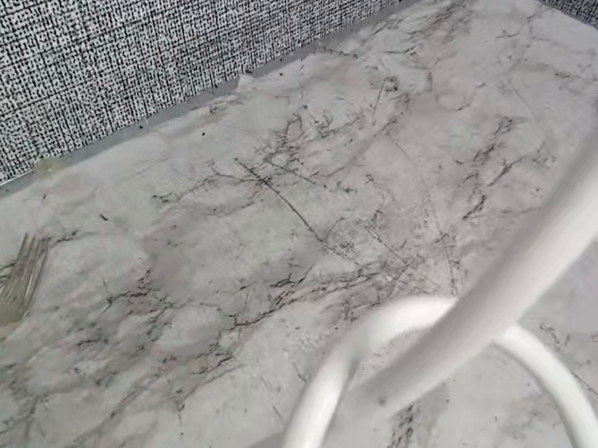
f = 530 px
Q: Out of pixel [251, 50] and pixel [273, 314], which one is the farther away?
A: pixel [251, 50]
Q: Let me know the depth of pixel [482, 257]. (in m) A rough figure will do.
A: approx. 0.38 metres
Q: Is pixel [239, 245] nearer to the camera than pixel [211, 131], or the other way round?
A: pixel [239, 245]
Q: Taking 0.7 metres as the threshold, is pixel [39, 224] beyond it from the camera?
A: nope
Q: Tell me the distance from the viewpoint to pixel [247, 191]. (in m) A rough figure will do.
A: approx. 0.40 metres
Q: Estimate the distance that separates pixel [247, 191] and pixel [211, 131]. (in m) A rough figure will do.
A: approx. 0.07 metres
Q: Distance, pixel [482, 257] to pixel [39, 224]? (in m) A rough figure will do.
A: approx. 0.31 metres
